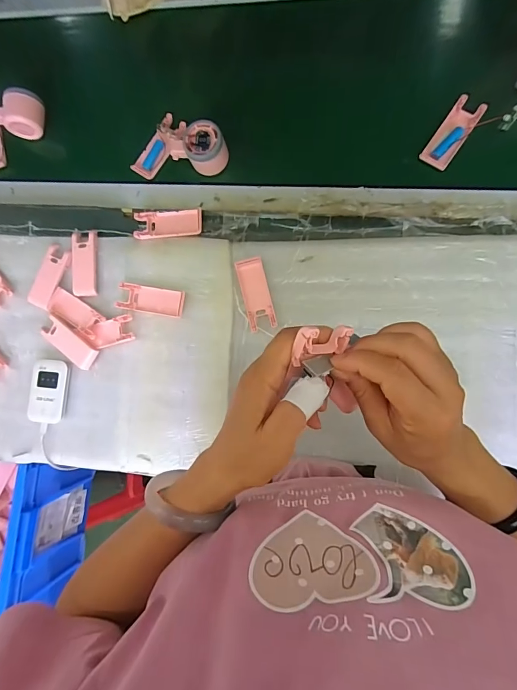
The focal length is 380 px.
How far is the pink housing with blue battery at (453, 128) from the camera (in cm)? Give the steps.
Opposite edges: (483, 103), (437, 169)
True size ≈ 11.2 cm
Size in pixels = sqrt((483 - 437)^2 + (169 - 103)^2) = 80 px
Distance = focal length * true size / size in pixels = 380 * 11.2 / 80 = 53.2 cm
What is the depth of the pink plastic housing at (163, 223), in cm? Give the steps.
Opposite edges: (133, 232), (202, 227)
True size ≈ 10.5 cm
Size in pixels = sqrt((202 - 133)^2 + (232 - 227)^2) = 69 px
Distance = focal length * true size / size in pixels = 380 * 10.5 / 69 = 57.8 cm
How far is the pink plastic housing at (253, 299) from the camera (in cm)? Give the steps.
Opposite edges: (255, 257), (273, 328)
True size ≈ 10.6 cm
Size in pixels = sqrt((273 - 255)^2 + (328 - 257)^2) = 73 px
Distance = focal length * true size / size in pixels = 380 * 10.6 / 73 = 55.2 cm
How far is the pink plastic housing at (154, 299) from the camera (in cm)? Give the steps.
Opposite edges: (116, 302), (181, 313)
True size ≈ 10.0 cm
Size in pixels = sqrt((181 - 116)^2 + (313 - 302)^2) = 66 px
Distance = focal length * true size / size in pixels = 380 * 10.0 / 66 = 57.6 cm
